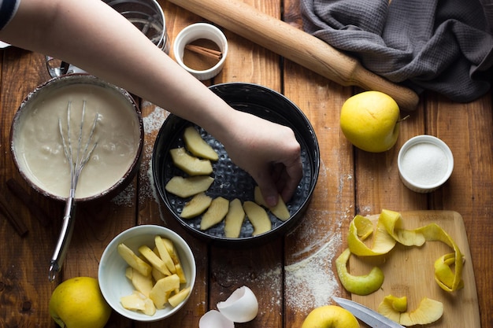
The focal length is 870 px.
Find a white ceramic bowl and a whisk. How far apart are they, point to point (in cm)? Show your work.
White ceramic bowl: at (119, 266), depth: about 109.6 cm
Whisk: at (75, 170), depth: about 108.2 cm
Offset in the image plane: about 13.2 cm
Depth offset = 109.6 - 108.2 = 1.4 cm
Straight-line distance = sqrt(offset in the image plane^2 + depth offset^2) = sqrt(13.2^2 + 1.4^2) = 13.3 cm
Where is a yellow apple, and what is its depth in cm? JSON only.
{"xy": [371, 121], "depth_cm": 109.5}
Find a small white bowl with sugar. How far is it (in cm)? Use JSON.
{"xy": [424, 164], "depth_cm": 111.8}
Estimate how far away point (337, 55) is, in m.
1.15
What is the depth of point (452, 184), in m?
1.14
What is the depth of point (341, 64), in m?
1.14
